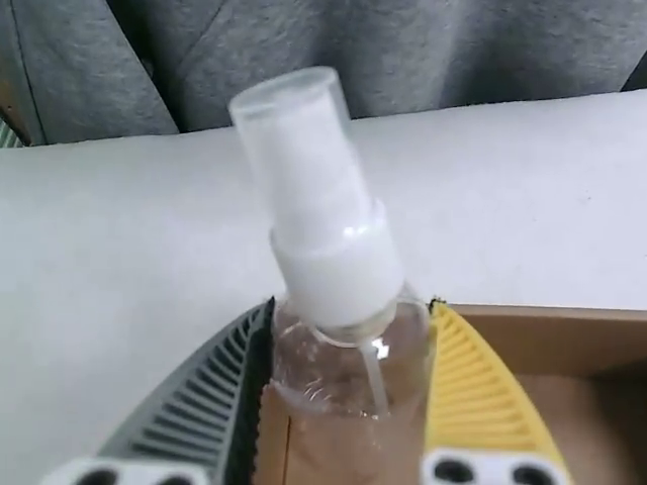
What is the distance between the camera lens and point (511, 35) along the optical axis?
265 millimetres

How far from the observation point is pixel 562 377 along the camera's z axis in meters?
0.177

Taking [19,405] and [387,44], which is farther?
[387,44]

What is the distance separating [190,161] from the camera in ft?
0.836

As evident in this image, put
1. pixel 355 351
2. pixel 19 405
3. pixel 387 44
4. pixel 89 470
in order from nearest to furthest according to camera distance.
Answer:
pixel 89 470 → pixel 355 351 → pixel 19 405 → pixel 387 44

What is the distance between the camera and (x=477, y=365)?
10.1cm

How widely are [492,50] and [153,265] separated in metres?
0.226

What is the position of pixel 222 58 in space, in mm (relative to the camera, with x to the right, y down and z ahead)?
(-57, -105, 255)

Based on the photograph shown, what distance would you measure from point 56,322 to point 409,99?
0.223 m

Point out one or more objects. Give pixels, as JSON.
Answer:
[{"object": "clear bottle", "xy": [334, 354]}]

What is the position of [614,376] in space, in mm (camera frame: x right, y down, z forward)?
(110, 49, 173)

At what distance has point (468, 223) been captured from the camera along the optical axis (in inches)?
8.75

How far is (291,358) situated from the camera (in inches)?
4.68

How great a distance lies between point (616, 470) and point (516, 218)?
4.40 inches

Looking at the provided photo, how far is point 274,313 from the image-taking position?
126mm

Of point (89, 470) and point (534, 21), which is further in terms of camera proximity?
point (534, 21)

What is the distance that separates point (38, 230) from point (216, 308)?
108 mm

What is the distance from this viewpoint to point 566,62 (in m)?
0.278
